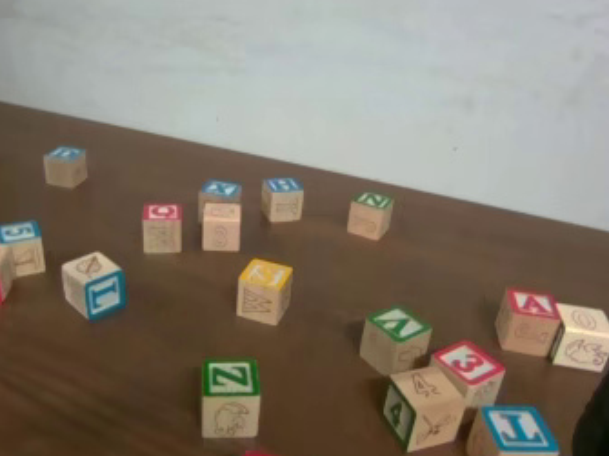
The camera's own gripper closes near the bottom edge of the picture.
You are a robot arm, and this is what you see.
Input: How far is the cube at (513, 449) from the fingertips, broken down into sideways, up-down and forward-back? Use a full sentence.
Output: The cube at (513, 449) is 13.1 cm to the right, 14.4 cm down and 14.2 cm forward.
